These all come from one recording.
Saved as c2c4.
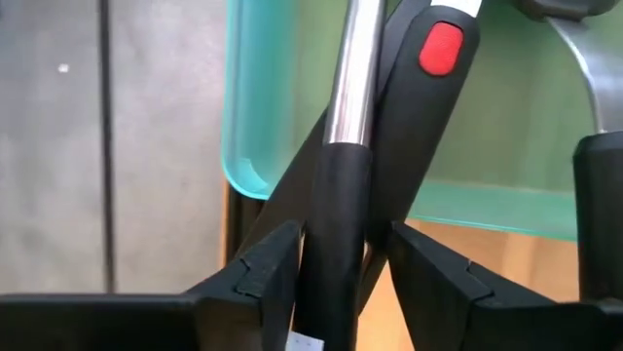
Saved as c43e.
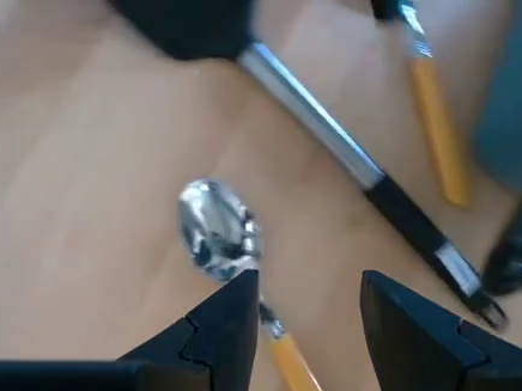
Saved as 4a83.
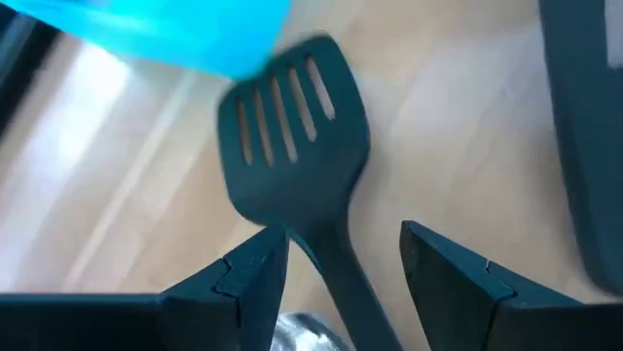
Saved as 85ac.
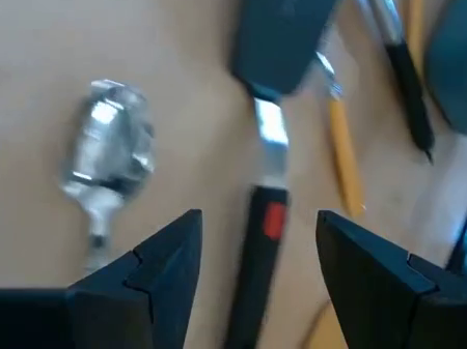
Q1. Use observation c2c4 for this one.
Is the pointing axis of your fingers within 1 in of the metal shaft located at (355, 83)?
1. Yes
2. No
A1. 2

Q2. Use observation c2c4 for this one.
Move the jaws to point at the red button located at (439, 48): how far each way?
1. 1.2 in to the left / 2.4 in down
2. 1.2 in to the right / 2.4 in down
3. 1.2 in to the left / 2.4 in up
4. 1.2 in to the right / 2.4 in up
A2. 4

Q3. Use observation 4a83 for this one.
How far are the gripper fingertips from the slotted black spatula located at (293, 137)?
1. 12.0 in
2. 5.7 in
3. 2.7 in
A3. 3

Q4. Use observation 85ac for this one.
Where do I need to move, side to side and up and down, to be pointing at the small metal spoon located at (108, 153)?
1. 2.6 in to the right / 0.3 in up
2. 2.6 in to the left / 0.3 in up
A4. 2

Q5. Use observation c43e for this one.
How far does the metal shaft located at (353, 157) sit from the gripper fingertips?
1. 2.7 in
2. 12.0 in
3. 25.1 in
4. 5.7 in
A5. 4

